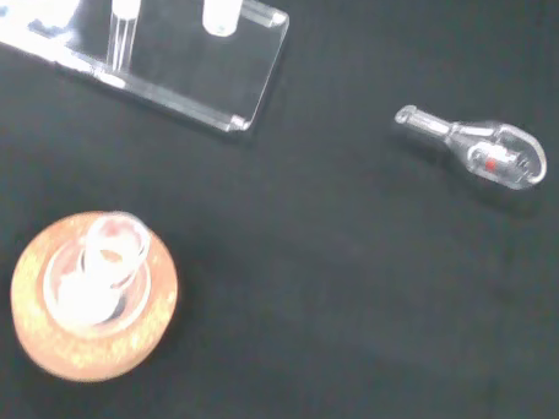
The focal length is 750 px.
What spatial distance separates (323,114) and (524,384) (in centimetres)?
20.8

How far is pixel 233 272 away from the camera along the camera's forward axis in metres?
0.430

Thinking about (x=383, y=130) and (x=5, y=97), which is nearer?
(x=5, y=97)

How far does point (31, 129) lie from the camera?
1.415 feet

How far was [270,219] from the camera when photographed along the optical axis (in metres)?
0.450

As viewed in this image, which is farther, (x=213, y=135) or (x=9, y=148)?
(x=213, y=135)

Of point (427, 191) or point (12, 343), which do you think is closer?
point (12, 343)

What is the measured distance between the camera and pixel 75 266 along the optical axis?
373 millimetres

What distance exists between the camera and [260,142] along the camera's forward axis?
46.9 cm

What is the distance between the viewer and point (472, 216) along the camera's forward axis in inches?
19.32

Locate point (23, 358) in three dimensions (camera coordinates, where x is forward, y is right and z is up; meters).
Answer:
(0.382, -0.127, -0.074)

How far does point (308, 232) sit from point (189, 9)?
0.561 ft

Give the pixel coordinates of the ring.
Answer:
(93, 298)

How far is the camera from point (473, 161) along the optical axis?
19.80 inches

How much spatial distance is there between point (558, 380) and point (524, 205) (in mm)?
116

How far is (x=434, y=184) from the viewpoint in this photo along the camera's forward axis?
493mm

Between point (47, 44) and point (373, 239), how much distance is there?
0.760 ft

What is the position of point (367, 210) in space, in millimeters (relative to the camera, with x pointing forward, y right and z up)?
(471, 55, 0)
